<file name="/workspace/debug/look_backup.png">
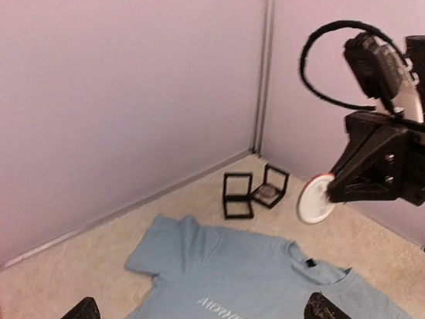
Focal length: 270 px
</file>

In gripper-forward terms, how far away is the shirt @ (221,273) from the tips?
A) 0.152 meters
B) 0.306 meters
B
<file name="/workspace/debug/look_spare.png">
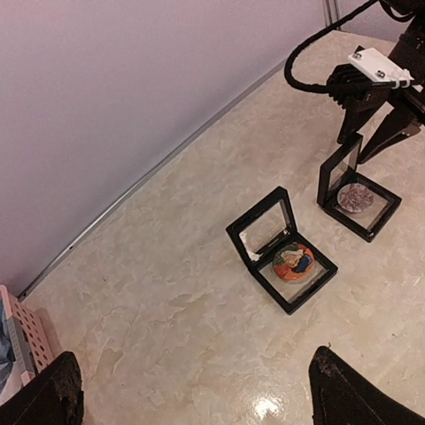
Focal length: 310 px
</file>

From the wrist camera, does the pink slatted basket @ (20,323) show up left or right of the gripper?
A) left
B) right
A
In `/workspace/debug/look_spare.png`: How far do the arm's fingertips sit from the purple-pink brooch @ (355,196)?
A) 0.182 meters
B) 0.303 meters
B
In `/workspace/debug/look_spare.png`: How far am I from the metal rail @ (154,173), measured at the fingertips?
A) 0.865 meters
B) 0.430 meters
B
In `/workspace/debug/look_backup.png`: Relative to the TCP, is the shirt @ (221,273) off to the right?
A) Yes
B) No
A
